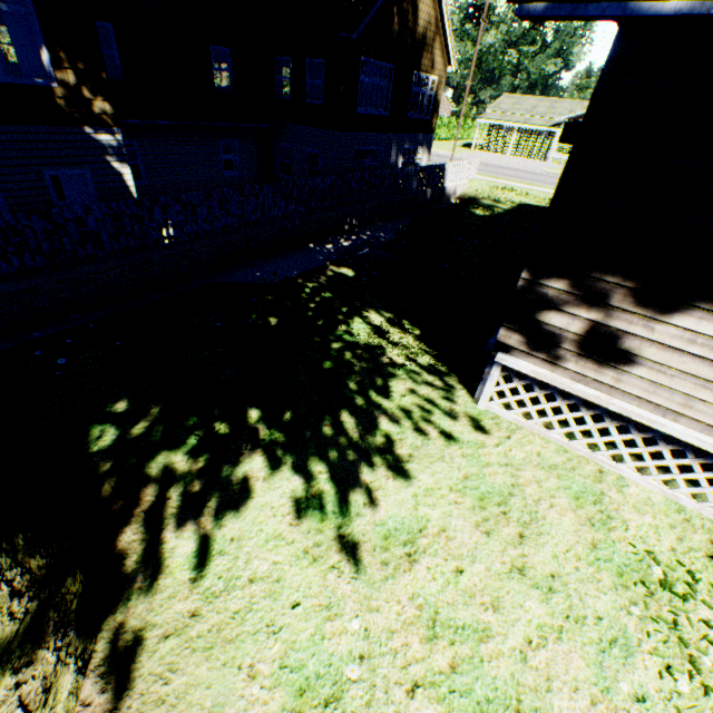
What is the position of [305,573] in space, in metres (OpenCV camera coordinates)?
(-0.49, 2.10, 3.46)

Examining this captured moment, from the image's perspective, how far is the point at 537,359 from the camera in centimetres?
479

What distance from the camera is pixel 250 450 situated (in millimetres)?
4520

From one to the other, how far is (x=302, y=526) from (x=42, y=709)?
2.16 meters

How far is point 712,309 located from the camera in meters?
3.55

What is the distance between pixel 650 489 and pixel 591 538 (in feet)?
4.61

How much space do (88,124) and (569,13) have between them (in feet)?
37.2

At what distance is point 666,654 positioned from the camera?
3.21 meters

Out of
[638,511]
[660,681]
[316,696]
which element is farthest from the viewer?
[638,511]

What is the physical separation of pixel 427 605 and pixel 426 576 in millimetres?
254

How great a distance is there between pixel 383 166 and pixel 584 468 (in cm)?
1998

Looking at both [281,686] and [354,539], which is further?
[354,539]

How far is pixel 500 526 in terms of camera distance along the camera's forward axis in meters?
4.06

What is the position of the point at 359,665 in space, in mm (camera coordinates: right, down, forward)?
(23, 2542, 2932)

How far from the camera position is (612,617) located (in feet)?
11.2

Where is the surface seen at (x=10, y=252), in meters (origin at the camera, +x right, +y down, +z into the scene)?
(-6.91, -2.08, 7.12)

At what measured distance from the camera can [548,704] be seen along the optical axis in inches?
112

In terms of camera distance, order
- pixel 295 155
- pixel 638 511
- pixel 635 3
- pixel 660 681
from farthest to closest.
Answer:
pixel 295 155 → pixel 638 511 → pixel 660 681 → pixel 635 3

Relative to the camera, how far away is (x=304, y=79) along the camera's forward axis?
649 inches

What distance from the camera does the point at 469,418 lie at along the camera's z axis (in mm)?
5461

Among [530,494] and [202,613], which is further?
[530,494]

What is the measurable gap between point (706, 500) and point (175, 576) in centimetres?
640

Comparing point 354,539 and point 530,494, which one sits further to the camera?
point 530,494
